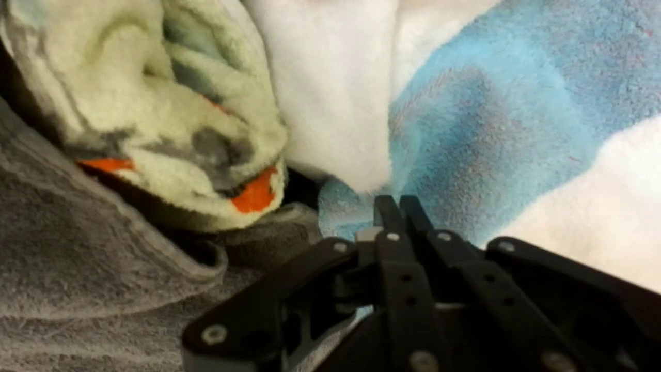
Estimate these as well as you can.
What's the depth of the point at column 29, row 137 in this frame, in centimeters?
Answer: approximately 12.7 cm
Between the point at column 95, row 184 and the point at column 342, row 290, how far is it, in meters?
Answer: approximately 0.094 m
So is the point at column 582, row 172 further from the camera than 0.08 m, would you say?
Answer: yes
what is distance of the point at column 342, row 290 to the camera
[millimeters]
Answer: approximately 121 mm
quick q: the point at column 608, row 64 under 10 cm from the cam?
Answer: no
